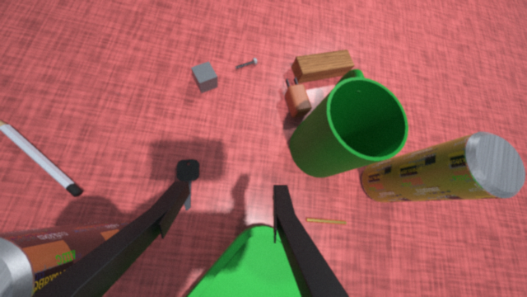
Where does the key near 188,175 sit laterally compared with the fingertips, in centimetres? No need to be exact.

7 cm left

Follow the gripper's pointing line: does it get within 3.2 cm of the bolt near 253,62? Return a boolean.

False

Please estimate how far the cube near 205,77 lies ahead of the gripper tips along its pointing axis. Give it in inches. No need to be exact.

6 in

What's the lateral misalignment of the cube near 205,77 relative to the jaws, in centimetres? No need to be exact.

5 cm left

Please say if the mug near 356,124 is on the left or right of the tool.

Right

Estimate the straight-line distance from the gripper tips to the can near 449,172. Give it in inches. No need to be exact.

7 in

